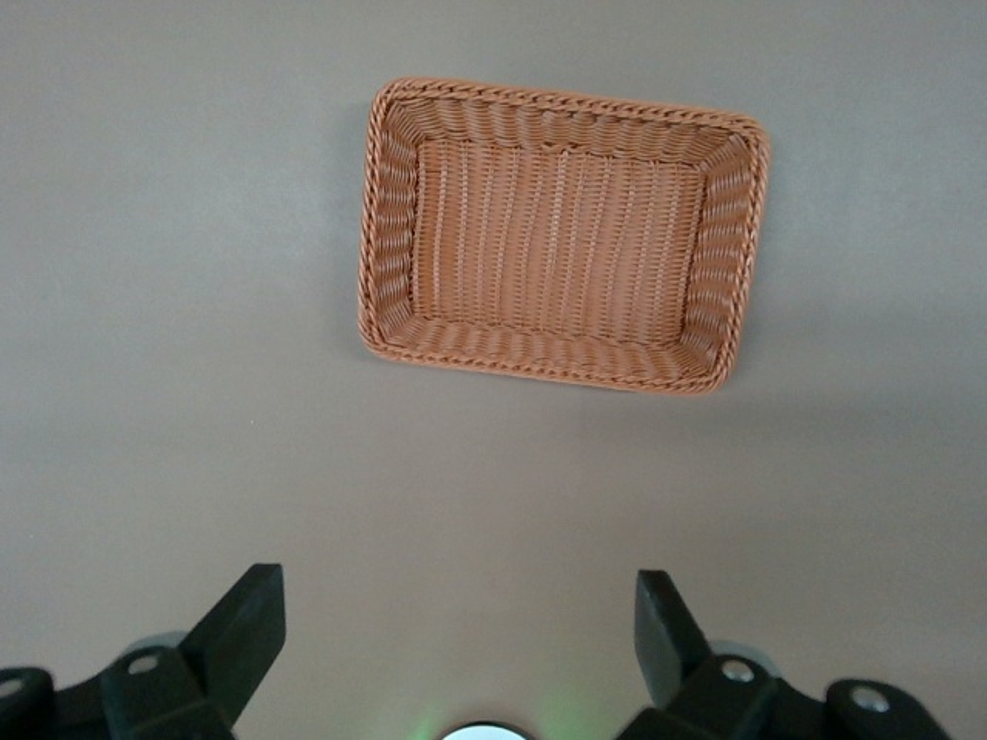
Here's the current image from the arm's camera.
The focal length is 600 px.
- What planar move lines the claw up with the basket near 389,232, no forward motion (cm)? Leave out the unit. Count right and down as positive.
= -9.1, -16.1
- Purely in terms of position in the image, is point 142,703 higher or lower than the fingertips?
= lower
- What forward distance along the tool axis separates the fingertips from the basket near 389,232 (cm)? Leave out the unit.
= 40.4
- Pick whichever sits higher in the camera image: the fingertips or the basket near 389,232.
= the basket near 389,232
